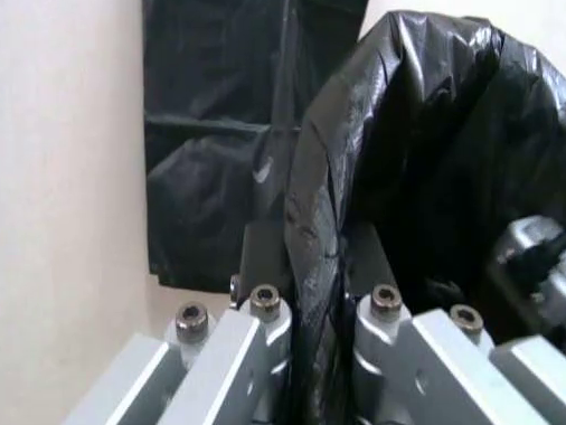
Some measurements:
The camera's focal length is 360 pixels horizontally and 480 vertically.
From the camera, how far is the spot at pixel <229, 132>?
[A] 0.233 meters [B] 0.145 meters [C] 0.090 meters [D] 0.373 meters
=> D
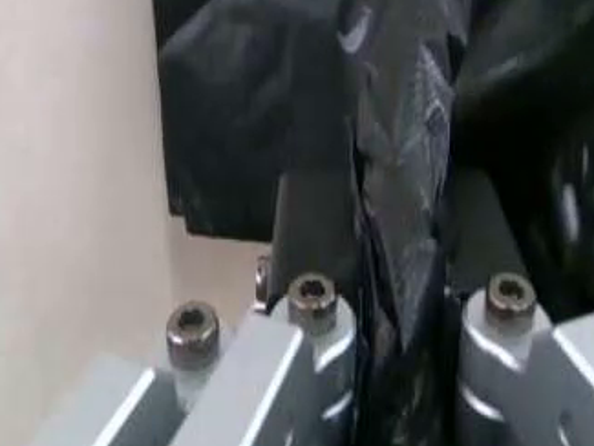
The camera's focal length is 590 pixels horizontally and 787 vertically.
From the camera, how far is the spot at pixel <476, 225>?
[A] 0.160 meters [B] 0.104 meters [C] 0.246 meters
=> B
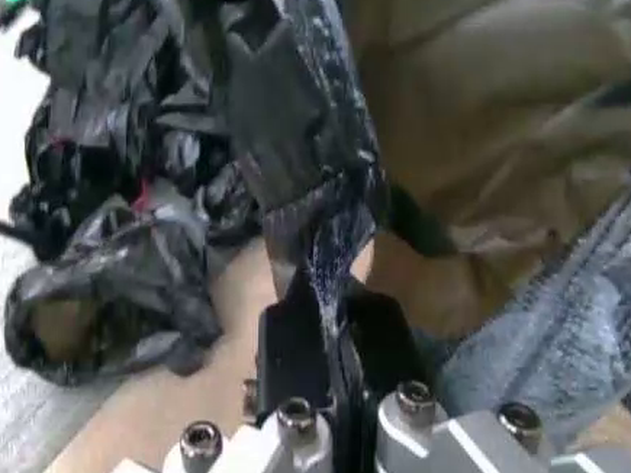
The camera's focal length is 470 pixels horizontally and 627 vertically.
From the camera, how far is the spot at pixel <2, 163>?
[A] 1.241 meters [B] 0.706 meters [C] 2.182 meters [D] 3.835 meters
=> A
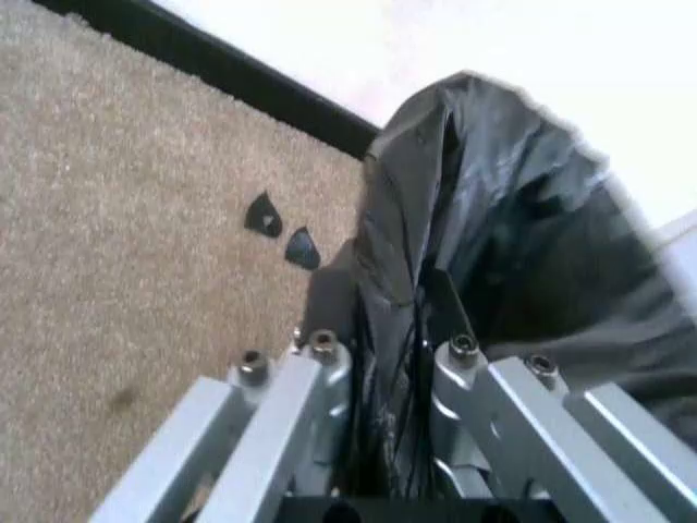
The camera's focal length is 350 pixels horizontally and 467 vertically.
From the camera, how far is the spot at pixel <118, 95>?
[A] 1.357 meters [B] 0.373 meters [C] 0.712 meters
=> B
